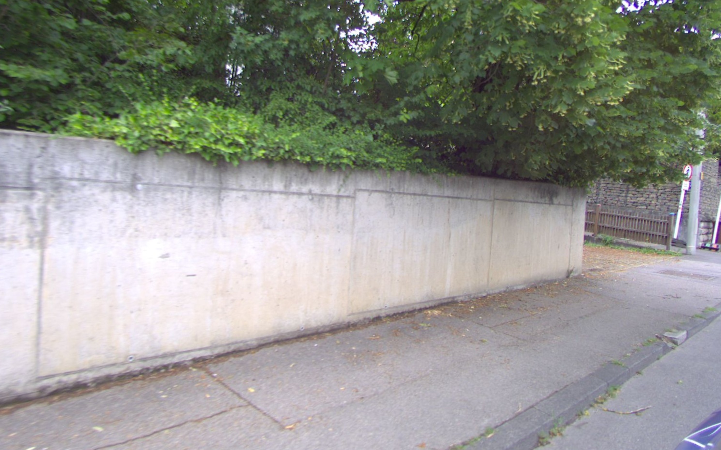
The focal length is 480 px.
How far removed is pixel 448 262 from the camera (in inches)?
235

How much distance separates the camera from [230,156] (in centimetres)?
363

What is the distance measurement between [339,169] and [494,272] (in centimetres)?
324

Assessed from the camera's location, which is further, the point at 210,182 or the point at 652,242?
the point at 652,242

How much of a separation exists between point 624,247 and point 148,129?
15.0m

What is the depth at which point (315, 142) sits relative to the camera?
4309 mm

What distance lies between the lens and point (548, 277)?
802 centimetres

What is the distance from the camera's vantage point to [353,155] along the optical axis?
4603 mm

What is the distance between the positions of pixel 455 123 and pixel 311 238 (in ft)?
7.29

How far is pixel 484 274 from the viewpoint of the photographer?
6604mm

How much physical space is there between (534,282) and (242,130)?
555 centimetres

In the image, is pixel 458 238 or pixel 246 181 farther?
pixel 458 238

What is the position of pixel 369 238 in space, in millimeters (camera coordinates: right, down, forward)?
(84, 133, 4890)

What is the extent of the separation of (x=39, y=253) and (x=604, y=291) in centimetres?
754

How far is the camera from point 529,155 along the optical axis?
5.16 m

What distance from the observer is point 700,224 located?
1585 cm

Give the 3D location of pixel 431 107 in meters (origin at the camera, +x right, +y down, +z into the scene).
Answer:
(0.82, -1.32, 5.60)

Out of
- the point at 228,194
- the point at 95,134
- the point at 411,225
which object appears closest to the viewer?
the point at 95,134

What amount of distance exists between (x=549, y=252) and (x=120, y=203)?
6750 millimetres

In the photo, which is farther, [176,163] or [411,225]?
[411,225]

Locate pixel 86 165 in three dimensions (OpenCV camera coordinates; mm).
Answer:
(-1756, -365, 2905)

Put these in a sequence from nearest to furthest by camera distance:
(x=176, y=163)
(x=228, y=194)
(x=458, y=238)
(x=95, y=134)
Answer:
(x=95, y=134), (x=176, y=163), (x=228, y=194), (x=458, y=238)

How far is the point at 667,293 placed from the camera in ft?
26.6
